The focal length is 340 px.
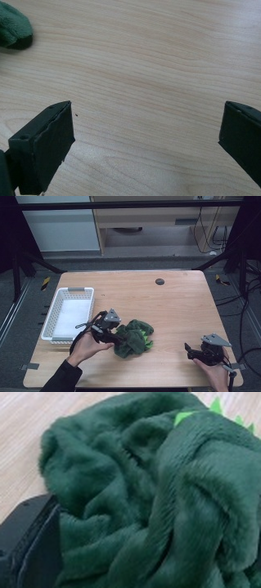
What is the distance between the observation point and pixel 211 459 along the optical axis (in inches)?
5.05

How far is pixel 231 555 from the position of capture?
0.385 ft

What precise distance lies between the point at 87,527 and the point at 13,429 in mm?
118

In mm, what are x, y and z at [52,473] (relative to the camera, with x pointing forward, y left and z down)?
(203, 46, -10)

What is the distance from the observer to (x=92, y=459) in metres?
0.196

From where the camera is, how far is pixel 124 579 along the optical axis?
134 millimetres

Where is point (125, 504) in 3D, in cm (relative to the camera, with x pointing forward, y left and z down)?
(17.3, 0.3, 0.8)

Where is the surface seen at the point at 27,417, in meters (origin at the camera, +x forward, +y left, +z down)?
(0.252, 0.076, -0.053)

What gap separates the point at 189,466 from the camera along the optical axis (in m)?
0.127

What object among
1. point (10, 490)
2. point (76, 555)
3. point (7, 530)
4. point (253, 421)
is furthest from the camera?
point (253, 421)

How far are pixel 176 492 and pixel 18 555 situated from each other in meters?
0.071

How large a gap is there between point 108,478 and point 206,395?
12.0cm

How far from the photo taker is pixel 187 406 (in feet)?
0.631

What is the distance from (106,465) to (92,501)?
0.077 feet

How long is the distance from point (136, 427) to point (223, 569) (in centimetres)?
8.2

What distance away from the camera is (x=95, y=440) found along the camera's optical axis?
201 millimetres

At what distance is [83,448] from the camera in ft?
0.653

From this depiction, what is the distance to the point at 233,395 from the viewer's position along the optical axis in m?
0.263

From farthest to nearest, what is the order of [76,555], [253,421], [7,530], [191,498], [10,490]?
[253,421]
[10,490]
[76,555]
[191,498]
[7,530]

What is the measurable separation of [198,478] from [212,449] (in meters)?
0.014

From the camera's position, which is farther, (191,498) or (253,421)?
(253,421)

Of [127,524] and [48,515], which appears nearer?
[48,515]
